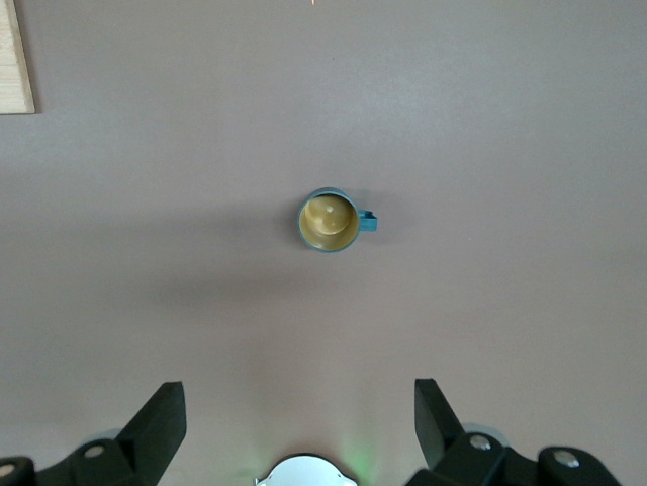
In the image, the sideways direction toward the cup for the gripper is right.
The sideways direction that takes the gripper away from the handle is left.
